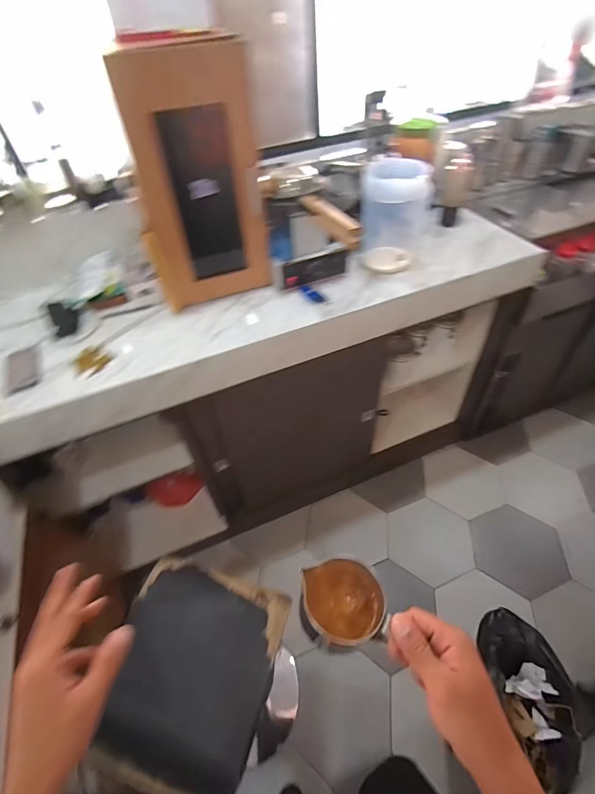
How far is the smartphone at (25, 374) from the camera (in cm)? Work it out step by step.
Opposite edges: (37, 345), (8, 396)
Actual size parallel to the image plane ≈ 14.6 cm
Size in pixels = √((37 − 8)² + (396 − 345)²) = 59 px
Focal length ≈ 380 px
Distance = focal length × actual size ÷ size in pixels = 380 × 14.6 ÷ 59 = 94.0 cm
